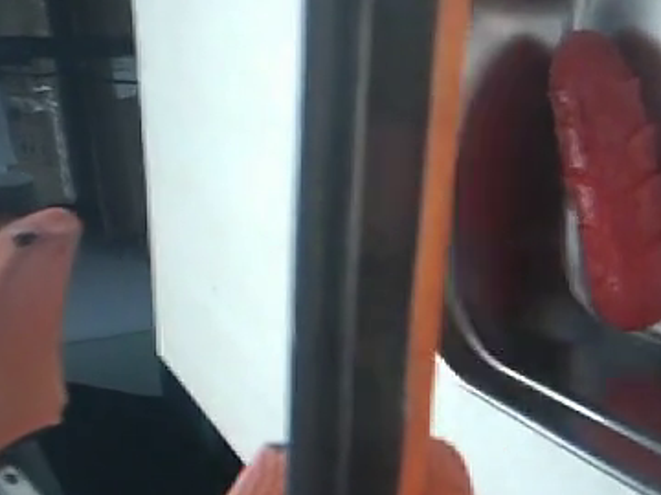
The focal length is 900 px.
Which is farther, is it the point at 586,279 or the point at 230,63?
the point at 230,63

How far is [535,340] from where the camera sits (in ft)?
0.997

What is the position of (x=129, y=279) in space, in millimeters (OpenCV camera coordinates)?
(-465, 75, 2108)

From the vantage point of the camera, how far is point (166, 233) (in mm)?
854

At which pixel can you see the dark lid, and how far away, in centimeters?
(357, 140), 7.0 centimeters

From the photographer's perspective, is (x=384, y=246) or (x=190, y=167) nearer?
(x=384, y=246)

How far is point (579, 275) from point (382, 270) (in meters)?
0.253

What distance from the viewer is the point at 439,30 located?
0.070 m

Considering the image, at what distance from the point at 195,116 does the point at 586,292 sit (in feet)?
1.527

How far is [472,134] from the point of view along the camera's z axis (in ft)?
0.986

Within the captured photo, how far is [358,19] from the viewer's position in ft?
0.225

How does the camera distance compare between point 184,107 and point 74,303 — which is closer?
point 184,107

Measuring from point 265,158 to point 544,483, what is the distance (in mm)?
305

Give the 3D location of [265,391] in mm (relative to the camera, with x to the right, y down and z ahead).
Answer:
(-47, 103, 646)

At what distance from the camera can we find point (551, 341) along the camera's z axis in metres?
0.302

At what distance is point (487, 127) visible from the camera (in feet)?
0.994

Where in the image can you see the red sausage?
[614,184]

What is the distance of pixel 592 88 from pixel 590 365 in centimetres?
8.6

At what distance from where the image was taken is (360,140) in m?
0.070
